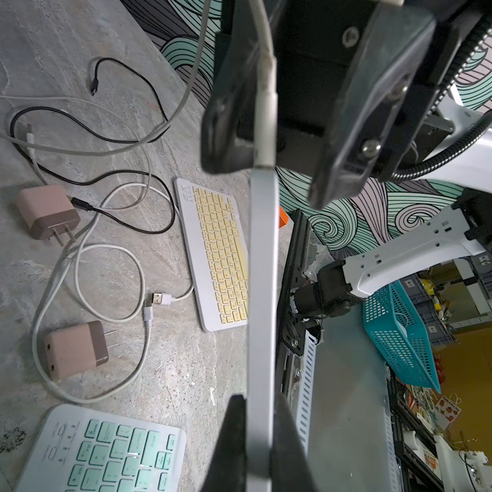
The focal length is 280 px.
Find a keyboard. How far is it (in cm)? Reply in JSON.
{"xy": [96, 452], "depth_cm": 26.0}
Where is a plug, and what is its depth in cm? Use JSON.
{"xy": [47, 210], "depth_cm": 28.3}
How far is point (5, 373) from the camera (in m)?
0.237
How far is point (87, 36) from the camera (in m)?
0.446
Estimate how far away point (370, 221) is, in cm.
78.6
